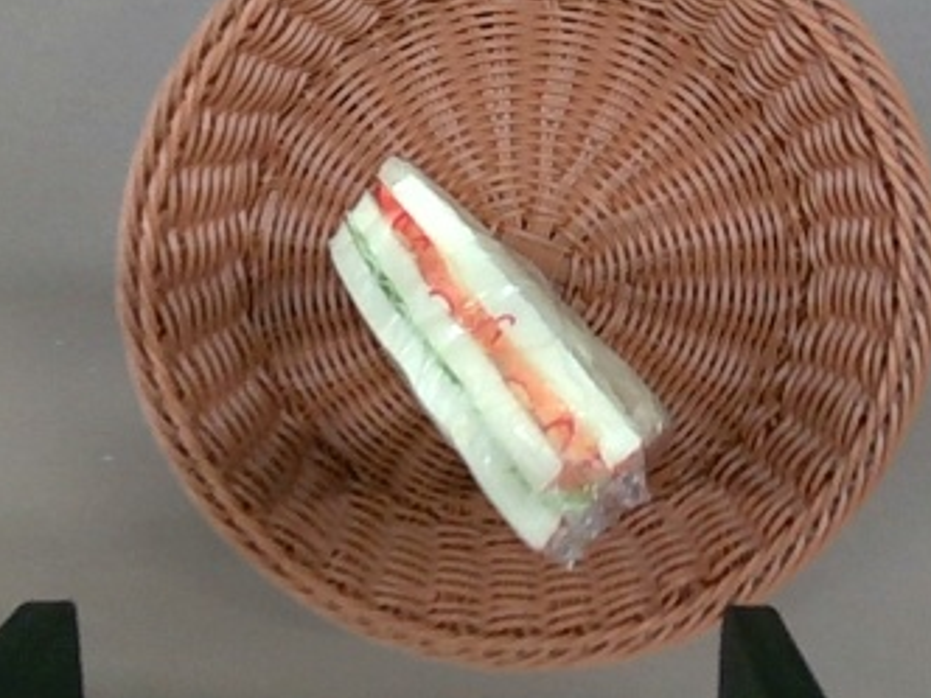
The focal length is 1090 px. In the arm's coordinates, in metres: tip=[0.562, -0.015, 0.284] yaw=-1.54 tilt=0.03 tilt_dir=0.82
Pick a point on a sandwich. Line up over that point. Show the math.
Sandwich: pixel (489, 357)
Going straight down, the gripper lands at: (461, 348)
Gap right in the picture ≈ 0.010 m
Gap up in the picture ≈ -0.002 m
Picture right, in the arm's axes = (cos(yaw), sin(yaw)) = (cos(-1.54), sin(-1.54)) = (0.031, -1.000)
Picture up, in the arm's axes = (-sin(yaw), cos(yaw)) = (1.000, 0.031)
Move = gap right * picture right + gap up * picture up = 0.010 * (0.031, -1.000) + (-0.002) * (1.000, 0.031) = (-0.002, -0.010) m
Target = tip + move = (0.562, -0.015) + (-0.002, -0.010) = (0.560, -0.025) m
Length of the move = sqrt((-0.002)^2 + (-0.010)^2) = 0.010 m
Already lined up (within 0.02 m)? 0.010 < 0.02, so yes
